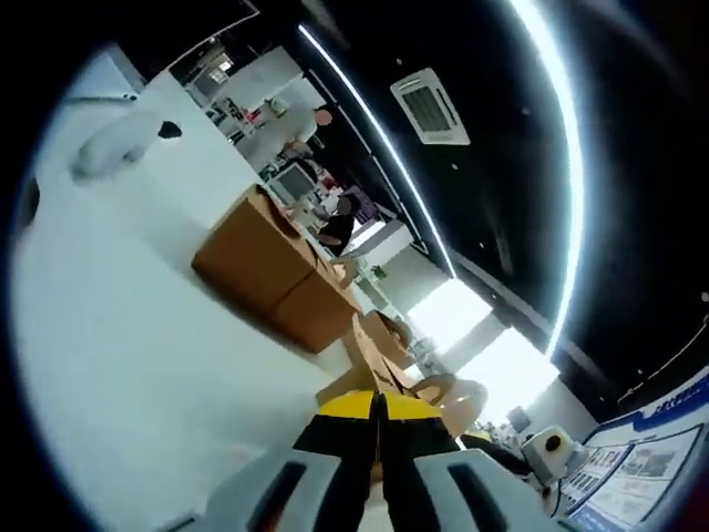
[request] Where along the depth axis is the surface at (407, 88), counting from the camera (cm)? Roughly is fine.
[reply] approximately 177 centimetres
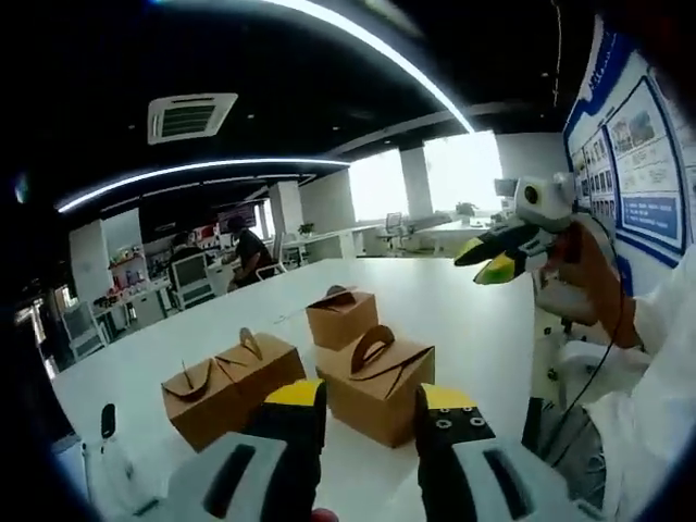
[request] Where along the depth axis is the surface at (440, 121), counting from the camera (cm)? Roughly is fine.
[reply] approximately 320 centimetres
